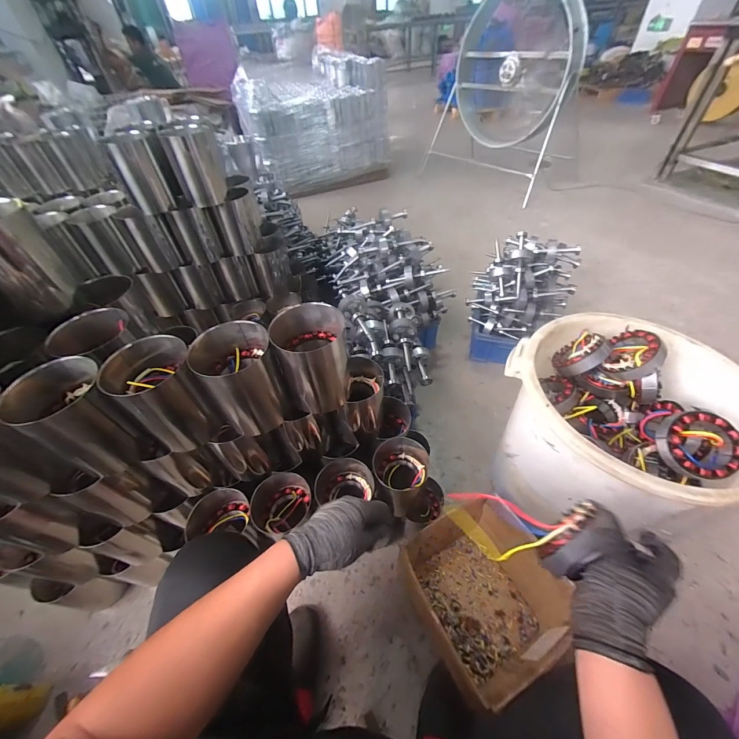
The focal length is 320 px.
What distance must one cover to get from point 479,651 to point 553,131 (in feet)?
8.600

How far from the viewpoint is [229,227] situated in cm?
96.6

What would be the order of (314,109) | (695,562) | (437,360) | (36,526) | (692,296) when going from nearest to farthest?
(36,526) < (695,562) < (437,360) < (692,296) < (314,109)

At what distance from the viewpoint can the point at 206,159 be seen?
32.63 inches

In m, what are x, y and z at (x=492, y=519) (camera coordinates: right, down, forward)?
(0.310, 0.379, 0.813)

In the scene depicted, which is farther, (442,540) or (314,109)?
(314,109)

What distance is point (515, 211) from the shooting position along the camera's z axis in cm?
216.1

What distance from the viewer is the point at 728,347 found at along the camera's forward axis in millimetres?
1270

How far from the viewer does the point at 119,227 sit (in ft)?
2.881

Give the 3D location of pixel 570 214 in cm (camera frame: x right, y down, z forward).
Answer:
(128.2, -99.0, 206.0)

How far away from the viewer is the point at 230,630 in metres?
0.353

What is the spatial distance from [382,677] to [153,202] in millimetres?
1268

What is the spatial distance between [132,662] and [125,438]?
41.2 centimetres

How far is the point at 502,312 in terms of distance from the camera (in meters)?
1.147

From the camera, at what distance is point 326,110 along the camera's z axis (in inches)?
85.98

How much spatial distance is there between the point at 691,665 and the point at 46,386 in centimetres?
129.8

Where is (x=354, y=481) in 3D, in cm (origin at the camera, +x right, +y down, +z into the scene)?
(-3.5, 25.5, 73.4)

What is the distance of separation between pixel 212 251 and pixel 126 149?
293mm

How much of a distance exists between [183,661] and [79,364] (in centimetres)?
43.5

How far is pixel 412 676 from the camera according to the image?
69.4cm

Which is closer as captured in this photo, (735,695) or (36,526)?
(36,526)

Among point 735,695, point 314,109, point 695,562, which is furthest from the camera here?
point 314,109

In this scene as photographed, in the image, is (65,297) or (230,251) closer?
(65,297)
